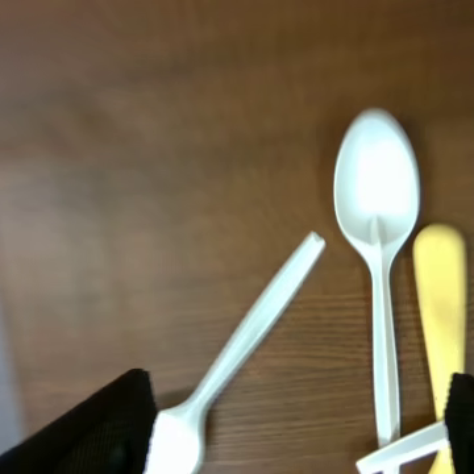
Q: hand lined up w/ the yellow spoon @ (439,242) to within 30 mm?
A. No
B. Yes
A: A
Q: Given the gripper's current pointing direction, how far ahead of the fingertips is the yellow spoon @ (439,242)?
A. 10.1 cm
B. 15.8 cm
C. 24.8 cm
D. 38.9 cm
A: A
